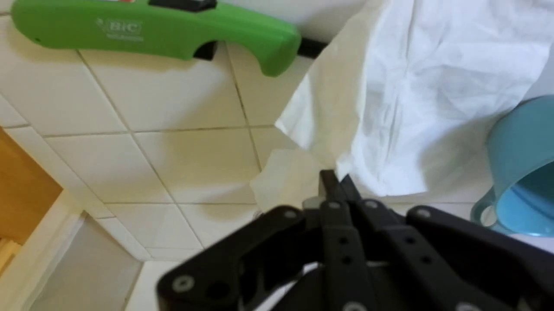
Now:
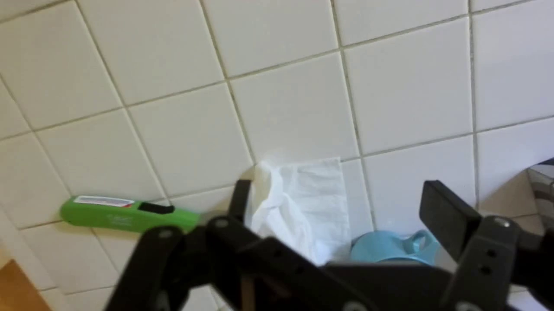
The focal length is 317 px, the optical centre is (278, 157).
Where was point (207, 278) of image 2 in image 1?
on the gripper
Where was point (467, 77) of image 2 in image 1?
out of view
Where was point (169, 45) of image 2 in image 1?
out of view
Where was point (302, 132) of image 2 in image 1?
out of view
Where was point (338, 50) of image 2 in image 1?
out of view
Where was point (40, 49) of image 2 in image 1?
out of view
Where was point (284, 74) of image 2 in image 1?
out of view
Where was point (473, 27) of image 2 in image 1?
out of view
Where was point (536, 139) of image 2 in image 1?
out of view
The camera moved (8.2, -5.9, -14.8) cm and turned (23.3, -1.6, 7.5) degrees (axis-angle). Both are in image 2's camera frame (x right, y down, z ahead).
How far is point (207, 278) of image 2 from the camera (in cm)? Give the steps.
Same point in image 1: it moves with the camera, so can't triangulate
Depth ≈ 11.6 cm
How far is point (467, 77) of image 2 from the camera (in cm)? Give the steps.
Same point in image 1: out of view, so can't triangulate
Depth ≈ 29.7 cm
